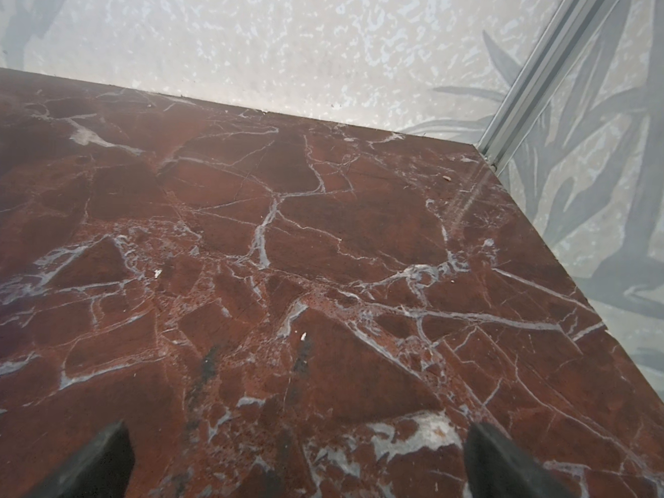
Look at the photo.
Which one is more in the foreground, the spot at pixel (642,480) or the spot at pixel (593,57)? Return JSON. -> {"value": "spot at pixel (642,480)"}
Which one is more in the foreground, the spot at pixel (523,97) or the spot at pixel (196,27)? Return JSON. -> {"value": "spot at pixel (196,27)"}
Which one is more in the foreground, the spot at pixel (71,57) or the spot at pixel (26,381)? Return JSON. -> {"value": "spot at pixel (26,381)"}
Report the point-to-point distance between the spot at pixel (196,27) and the spot at pixel (523,97). Give it in centimeters. Return JSON. -> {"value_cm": 40.0}
Could you estimate how far the spot at pixel (150,317) is from the camera? Give it in centimeters. Return JSON. -> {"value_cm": 19.1}
